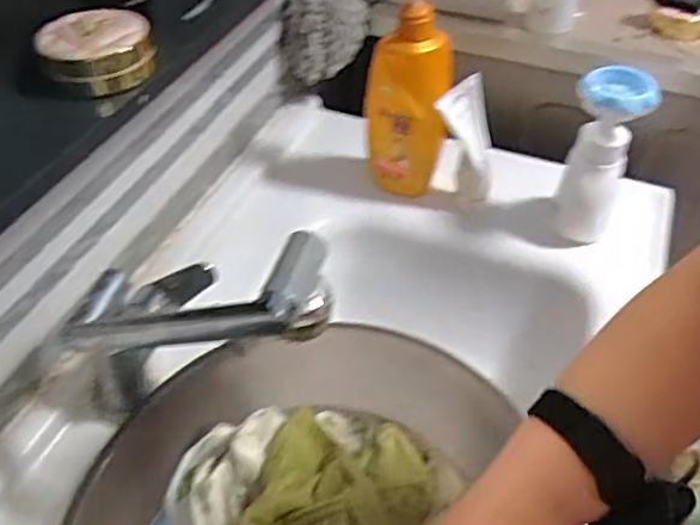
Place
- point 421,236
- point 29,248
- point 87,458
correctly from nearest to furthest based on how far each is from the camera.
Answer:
point 29,248, point 87,458, point 421,236

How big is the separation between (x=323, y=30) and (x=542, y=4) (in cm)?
30.5

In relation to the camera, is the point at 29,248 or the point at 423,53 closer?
the point at 29,248

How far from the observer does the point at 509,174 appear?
0.865 metres

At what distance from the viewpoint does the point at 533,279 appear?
0.776 meters

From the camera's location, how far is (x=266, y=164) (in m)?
0.855

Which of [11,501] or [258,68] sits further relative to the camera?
[258,68]

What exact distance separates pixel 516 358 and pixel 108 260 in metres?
0.449

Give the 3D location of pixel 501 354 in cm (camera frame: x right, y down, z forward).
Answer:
(17.0, 10.4, 76.7)

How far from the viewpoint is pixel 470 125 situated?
75.9 centimetres

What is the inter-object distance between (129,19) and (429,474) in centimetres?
43.0

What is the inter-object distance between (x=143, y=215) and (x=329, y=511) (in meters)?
0.352

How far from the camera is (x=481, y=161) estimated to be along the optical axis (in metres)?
0.780

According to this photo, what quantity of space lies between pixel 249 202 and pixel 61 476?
0.364 meters

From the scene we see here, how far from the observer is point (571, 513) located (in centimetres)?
35.5

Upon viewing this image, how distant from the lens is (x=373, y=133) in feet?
2.598

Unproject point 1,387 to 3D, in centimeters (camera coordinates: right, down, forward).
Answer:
(-29.0, 10.3, 55.1)

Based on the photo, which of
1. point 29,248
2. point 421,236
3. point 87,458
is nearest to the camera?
point 29,248

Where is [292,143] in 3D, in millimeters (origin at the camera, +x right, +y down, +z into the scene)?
(-79, -161, 899)

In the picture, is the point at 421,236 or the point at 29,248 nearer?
the point at 29,248

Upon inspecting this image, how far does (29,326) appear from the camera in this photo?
56.1 cm

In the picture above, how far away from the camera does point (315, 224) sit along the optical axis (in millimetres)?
813

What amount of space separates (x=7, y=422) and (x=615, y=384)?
478mm
